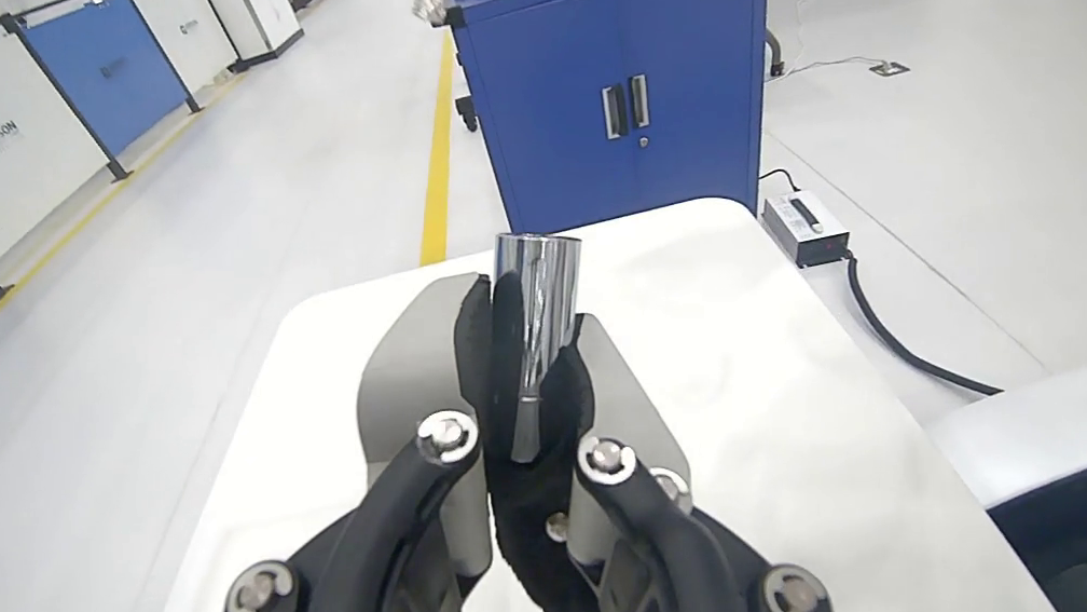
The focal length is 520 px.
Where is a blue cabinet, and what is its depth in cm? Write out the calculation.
Position in the image: (628, 70)
Opposite edges: (469, 86), (763, 53)
Span in pixels = √((763 - 469)² + (86 - 53)²) = 296 px
Physical span ≈ 61.9 cm
Depth = focal length · physical span / span in pixels = 520 · 61.9 / 296 = 108.7 cm
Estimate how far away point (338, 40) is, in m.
5.380
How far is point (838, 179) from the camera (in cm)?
166.4
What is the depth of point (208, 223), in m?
2.560
